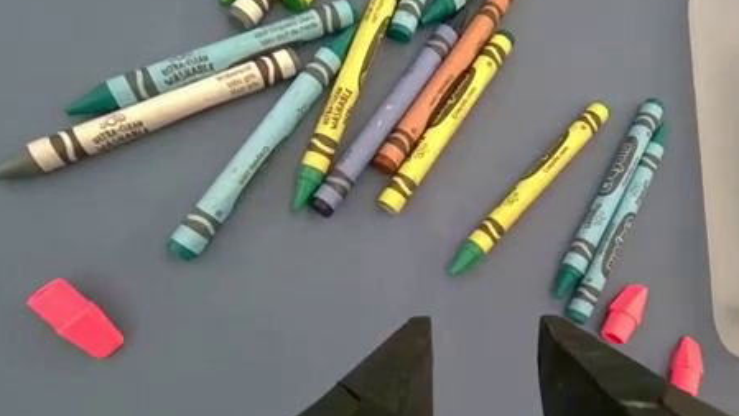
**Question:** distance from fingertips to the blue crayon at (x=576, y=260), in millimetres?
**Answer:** 103 millimetres

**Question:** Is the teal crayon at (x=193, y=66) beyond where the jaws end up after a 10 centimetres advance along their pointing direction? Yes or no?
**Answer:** no

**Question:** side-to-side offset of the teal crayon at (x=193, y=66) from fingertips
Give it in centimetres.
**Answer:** left by 8.4 centimetres

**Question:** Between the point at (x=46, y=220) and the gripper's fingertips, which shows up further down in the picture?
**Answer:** the gripper's fingertips

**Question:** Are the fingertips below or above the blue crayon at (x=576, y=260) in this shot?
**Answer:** below

